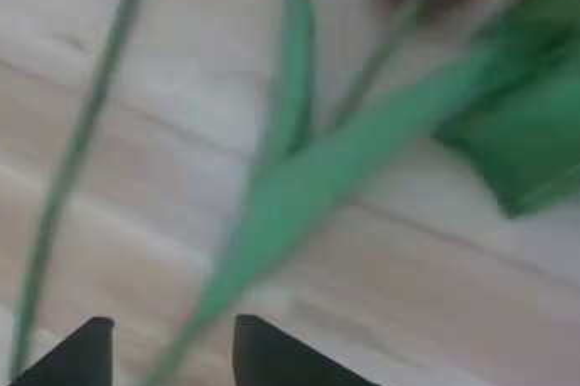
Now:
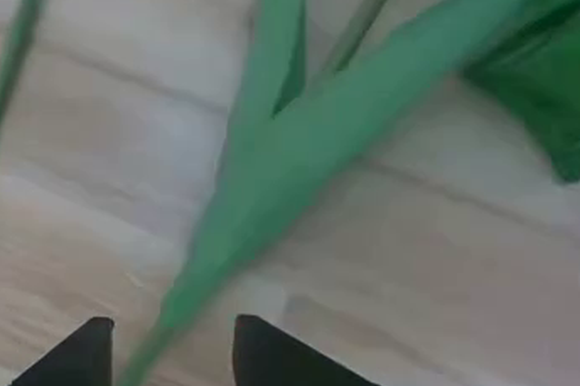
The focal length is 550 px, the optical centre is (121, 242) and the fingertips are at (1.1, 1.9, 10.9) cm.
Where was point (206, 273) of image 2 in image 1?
[230, 280]
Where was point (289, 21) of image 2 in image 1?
[297, 90]
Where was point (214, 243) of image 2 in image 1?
[237, 257]
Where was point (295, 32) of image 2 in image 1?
[302, 99]
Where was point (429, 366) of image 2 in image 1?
[401, 358]
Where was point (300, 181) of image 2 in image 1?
[301, 212]
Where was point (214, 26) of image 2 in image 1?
[242, 93]
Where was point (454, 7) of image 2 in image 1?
[421, 88]
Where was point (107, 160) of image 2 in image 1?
[157, 192]
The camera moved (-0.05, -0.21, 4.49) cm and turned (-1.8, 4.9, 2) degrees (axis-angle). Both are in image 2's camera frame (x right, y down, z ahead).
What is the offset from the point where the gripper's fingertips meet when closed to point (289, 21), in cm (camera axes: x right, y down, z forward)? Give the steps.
Match in image 1: (297, 90)
Lens distortion: small
Corrected for the turn = (297, 90) rotated by (1.8, -4.9, -2) degrees = (242, 70)
Parallax in y = 70 - 21 = 49 px
Pixels from centre = 70 - 242 = -172 px
Depth = (focal length · move down - pixels from centre · move ahead) / parallax = (550 · (-0.21) - (-172) · 4.49) / 49 = (-115.5 - (-772.28)) / 49 = 656.78 / 49 = 13.4 cm
Right of the camera = (x - centre x) · depth / focal length = (289 - 121) · 13.4 / 550 = 4.1 cm
Down from the camera = (y - centre y) · depth / focal length = (21 - 242) · 13.4 / 550 = -5.4 cm
From the fingertips = (right, down, depth) - fingertips = (4.1, -5.4, 13.4) - (1.1, 1.9, 10.9) = (3.0, -7.3, 2.5) cm
Between the fingers? no
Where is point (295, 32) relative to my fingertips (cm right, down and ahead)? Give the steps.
Match in image 1: (302, 99)
Lens distortion: small
Corrected for the turn = (302, 99) rotated by (1.8, -4.9, -2) degrees = (247, 79)
Parallax in x = 247 - 295 = -48 px
Pixels from centre = 247 - 121 = 126 px
Depth = (focal length · move right - pixels from centre · move ahead) / parallax = (550 · (-0.05) - 126 · 4.49) / (-48) = (-27.5 - 565.74) / (-48) = -593.24 / (-48) = 12.4 cm
Right of the camera = (x - centre x) · depth / focal length = (295 - 121) · 12.4 / 550 = 3.9 cm
Down from the camera = (y - centre y) · depth / focal length = (32 - 242) · 12.4 / 550 = -4.7 cm
From the fingertips = (right, down, depth) - fingertips = (3.9, -4.7, 12.4) - (1.1, 1.9, 10.9) = (2.8, -6.6, 1.5) cm
Between the fingers? no
